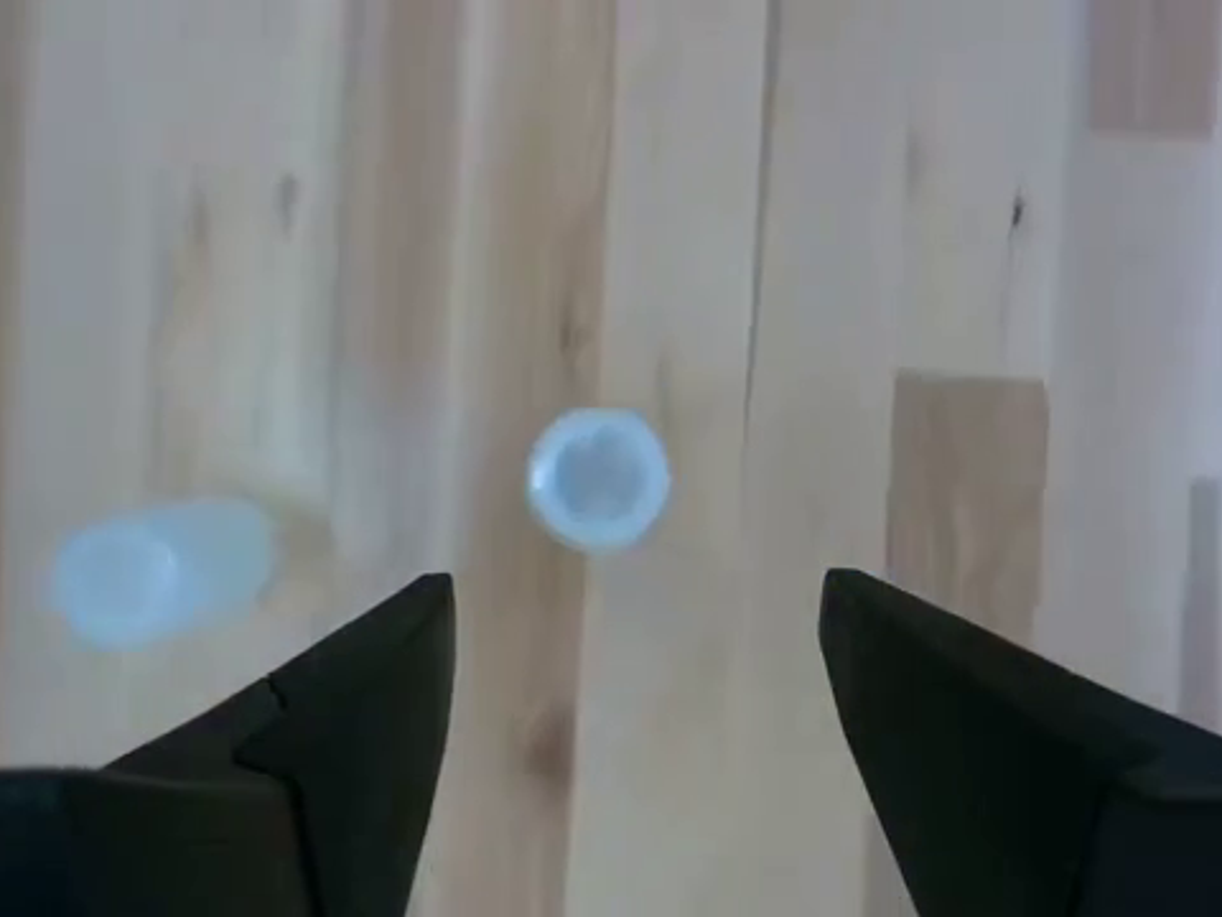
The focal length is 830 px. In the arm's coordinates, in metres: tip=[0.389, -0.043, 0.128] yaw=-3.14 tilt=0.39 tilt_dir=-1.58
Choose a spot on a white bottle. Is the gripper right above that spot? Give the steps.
White bottle: at (596, 467)
Going straight down, the gripper lands at: (597, 554)
Offset right in the picture ~ -0.003 m
Offset up in the picture ~ 0.023 m
Picture right, in the arm's axes = (cos(yaw), sin(yaw)) = (cos(-3.14), sin(-3.14)) = (-1.000, -0.002)
Picture up, in the arm's axes = (-sin(yaw), cos(yaw)) = (0.002, -1.000)
Move = offset right * picture right + offset up * picture up = -0.003 * (-1.000, -0.002) + 0.023 * (0.002, -1.000) = (0.003, -0.023) m
Target = tip + move = (0.389, -0.043) + (0.003, -0.023) = (0.392, -0.066) m
Length of the move = sqrt(0.003**2 + (-0.023)**2) = 0.023 m
Lined up (within 0.02 m)? 0.023 >= 0.02, so no
